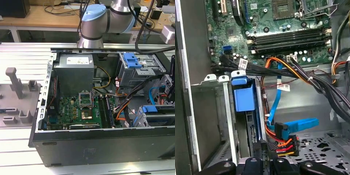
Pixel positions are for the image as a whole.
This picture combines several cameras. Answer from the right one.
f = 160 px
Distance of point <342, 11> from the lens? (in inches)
12.4 inches
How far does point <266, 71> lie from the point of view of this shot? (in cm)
26.3 centimetres
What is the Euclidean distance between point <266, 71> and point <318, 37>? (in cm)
13.7 centimetres
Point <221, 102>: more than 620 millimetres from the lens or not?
no
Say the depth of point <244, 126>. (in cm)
19.1 centimetres
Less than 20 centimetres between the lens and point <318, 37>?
no
